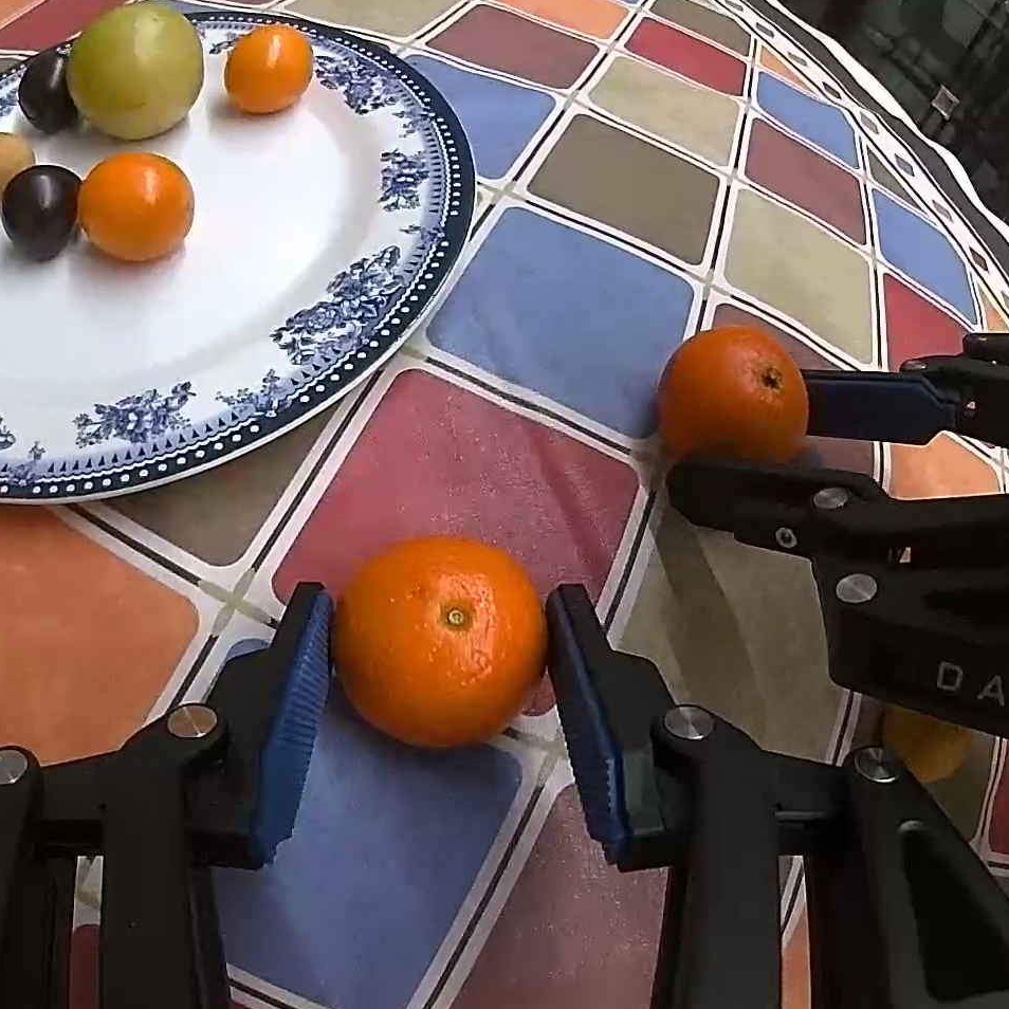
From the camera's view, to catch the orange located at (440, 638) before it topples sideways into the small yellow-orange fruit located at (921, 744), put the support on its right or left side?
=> right
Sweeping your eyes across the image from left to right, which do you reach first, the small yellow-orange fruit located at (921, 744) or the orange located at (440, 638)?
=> the orange
